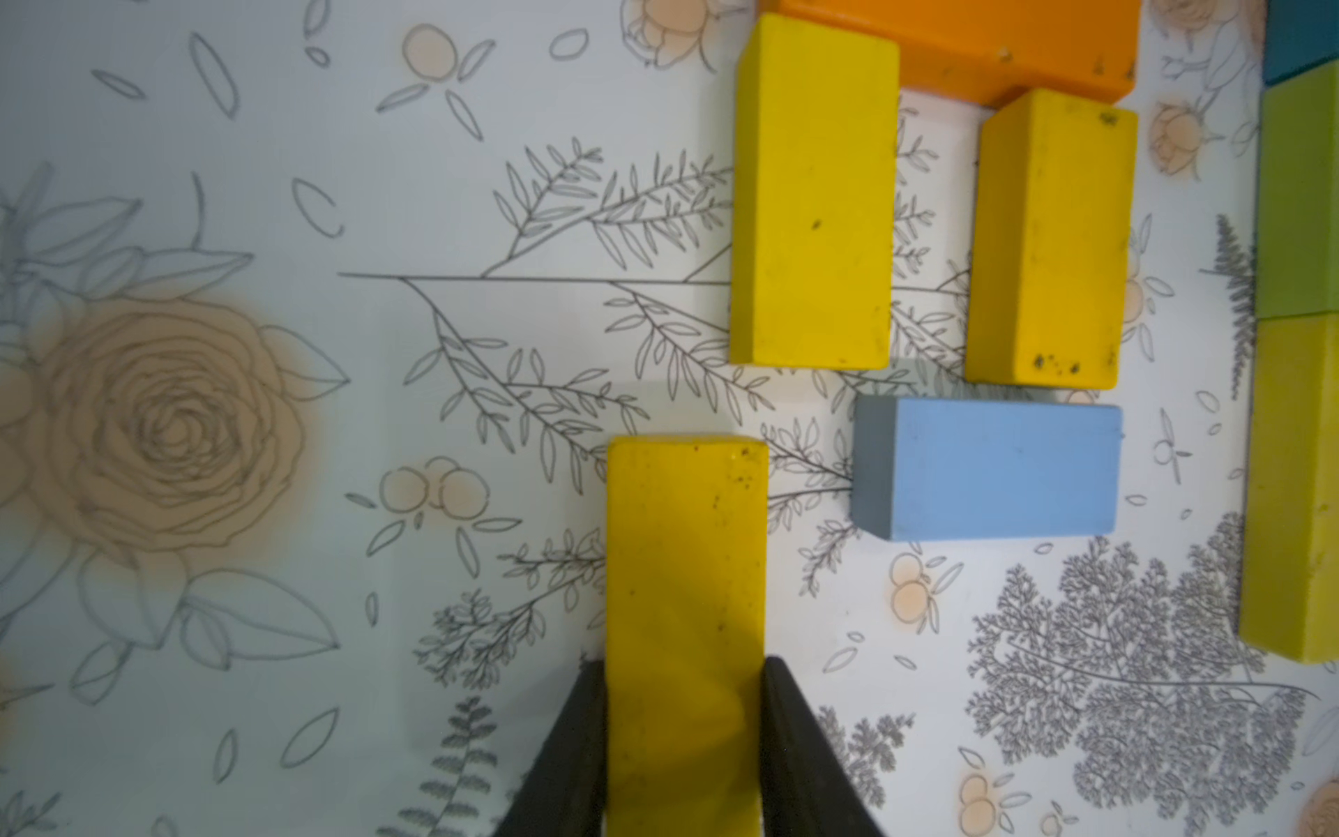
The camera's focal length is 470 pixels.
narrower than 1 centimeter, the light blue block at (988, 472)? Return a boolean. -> false
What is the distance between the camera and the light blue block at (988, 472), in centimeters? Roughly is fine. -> Somewhere near 10 centimeters.
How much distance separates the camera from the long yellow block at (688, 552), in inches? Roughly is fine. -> Around 3 inches.
